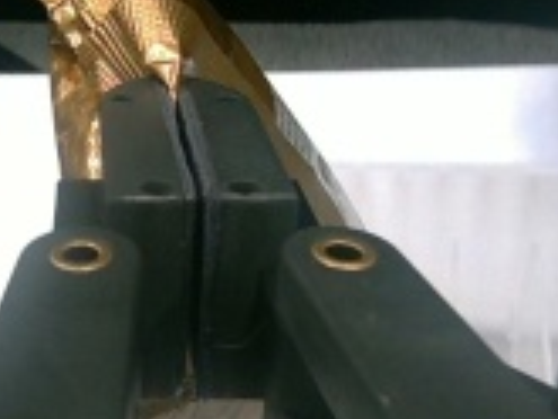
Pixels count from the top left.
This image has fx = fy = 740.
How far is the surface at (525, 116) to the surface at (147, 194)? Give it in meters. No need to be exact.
0.36 meters
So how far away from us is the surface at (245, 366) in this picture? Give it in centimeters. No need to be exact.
10 centimeters
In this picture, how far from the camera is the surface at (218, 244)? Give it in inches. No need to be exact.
3 inches
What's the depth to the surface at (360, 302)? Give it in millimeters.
73 millimeters
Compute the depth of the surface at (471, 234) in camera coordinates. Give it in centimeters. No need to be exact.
29 centimeters
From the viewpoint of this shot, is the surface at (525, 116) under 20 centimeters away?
No
